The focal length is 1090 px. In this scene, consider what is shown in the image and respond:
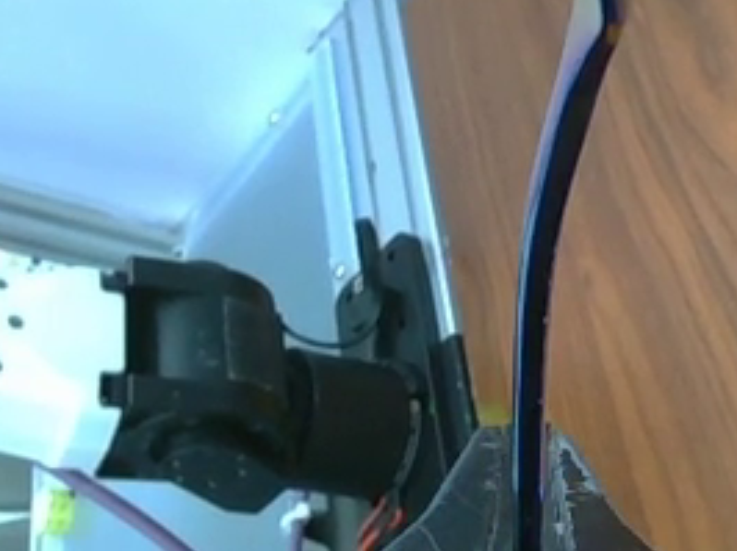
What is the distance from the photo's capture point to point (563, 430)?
1.407ft

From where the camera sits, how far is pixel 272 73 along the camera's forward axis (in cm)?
73.2

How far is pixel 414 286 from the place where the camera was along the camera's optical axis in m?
0.531

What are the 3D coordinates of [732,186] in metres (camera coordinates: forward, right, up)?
(0.381, 0.131, 0.032)

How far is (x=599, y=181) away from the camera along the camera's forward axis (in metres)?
0.446

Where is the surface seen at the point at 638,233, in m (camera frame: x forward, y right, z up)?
(0.418, 0.106, 0.016)

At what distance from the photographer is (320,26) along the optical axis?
0.701 meters

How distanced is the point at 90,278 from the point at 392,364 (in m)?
0.146

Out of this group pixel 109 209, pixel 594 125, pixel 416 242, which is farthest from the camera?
pixel 109 209

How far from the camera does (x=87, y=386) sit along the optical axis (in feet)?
1.333

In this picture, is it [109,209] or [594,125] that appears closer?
[594,125]

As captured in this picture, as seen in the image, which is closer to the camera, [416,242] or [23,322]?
[23,322]

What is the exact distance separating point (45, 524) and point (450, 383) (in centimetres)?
57.4

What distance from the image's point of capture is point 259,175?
29.16 inches

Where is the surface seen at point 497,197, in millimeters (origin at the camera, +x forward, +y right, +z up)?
(508, 61, 36)

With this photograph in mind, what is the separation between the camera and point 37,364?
405mm

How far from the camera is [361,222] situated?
58.3 centimetres

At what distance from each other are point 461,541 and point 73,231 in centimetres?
72.9

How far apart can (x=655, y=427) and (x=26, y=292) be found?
234 mm

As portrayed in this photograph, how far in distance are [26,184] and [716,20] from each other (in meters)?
0.530

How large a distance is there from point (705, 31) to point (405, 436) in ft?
0.704

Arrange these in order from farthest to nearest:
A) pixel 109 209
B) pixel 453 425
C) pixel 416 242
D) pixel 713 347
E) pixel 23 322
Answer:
pixel 109 209 → pixel 416 242 → pixel 453 425 → pixel 23 322 → pixel 713 347

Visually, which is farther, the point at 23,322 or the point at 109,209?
the point at 109,209
